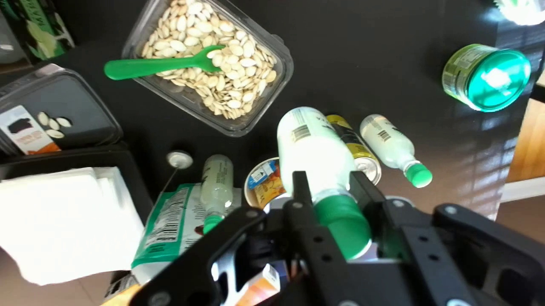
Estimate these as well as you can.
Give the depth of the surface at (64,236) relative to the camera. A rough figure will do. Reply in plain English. Relative to the camera, the surface at (64,236) sits at a depth of 18 inches.
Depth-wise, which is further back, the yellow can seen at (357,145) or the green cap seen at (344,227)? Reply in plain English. Of the two, the yellow can seen at (357,145) and the green cap seen at (344,227), the farther is the yellow can.
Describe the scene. A black gripper is over a dark tabletop, at a white bottle with a green cap. Around it are other bottles and jars, a yellow can, and a clear container of pale seeds with a green utensil in it. A white stack of what looks like napkins or paper sits to the left.
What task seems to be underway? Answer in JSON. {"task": "gripping or moving a white bottle with a green cap"}
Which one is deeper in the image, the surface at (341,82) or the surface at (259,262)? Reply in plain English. Out of the surface at (259,262) and the surface at (341,82), the one further from the camera is the surface at (341,82).
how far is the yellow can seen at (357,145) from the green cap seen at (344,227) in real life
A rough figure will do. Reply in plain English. Measured point to point, the green cap seen at (344,227) and the yellow can seen at (357,145) are 12 inches apart.
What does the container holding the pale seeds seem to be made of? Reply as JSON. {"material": "clear plastic"}
